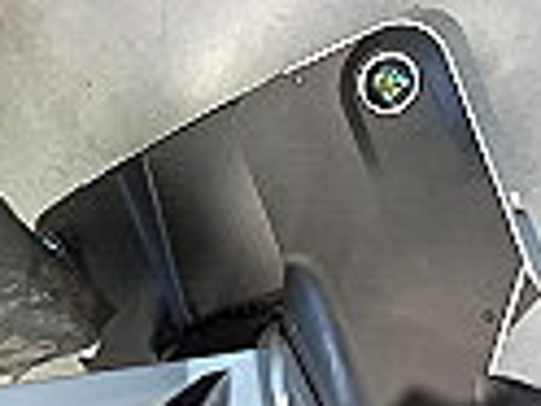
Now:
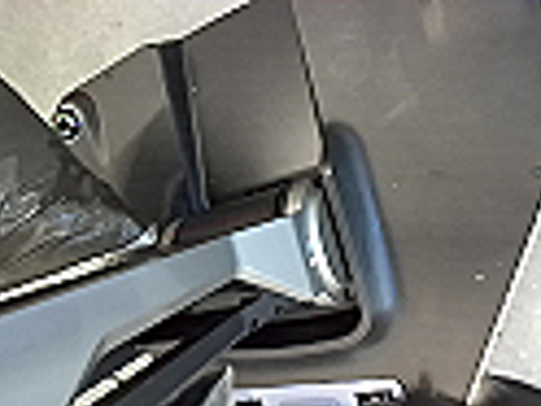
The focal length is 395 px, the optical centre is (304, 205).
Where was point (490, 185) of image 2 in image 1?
[443, 328]
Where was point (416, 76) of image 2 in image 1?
[367, 221]
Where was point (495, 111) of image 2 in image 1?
[443, 259]
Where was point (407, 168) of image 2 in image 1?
[367, 308]
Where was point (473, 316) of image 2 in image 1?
out of view
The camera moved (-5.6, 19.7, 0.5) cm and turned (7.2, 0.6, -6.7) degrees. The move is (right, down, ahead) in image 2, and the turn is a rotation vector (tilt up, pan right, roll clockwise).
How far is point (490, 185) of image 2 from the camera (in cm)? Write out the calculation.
Match in image 1: (443, 328)
Lens distortion: small
Without the rotation = (443, 328) rotated by (-7.2, -0.6, 6.7) degrees = (426, 401)
Disparity in y = 401 - 185 = 216 px
Pixels from centre = 401 - 205 = 196 px
Depth = (focal length * move down - pixels from centre * move ahead) / disparity = (395 * 19.7 - 196 * 0.5) / 216 = (7781.5 - 98) / 216 = 7683.5 / 216 = 35.6 cm
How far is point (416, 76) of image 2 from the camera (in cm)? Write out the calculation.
Match in image 1: (367, 221)
Lens distortion: small
Without the rotation = (367, 221) rotated by (-7.2, -0.6, 6.7) degrees = (358, 278)
Disparity in y = 278 - 76 = 202 px
Pixels from centre = 278 - 205 = 73 px
Depth = (focal length * move down - pixels from centre * move ahead) / disparity = (395 * 19.7 - 73 * 0.5) / 202 = (7781.5 - 36.5) / 202 = 7745 / 202 = 38.3 cm
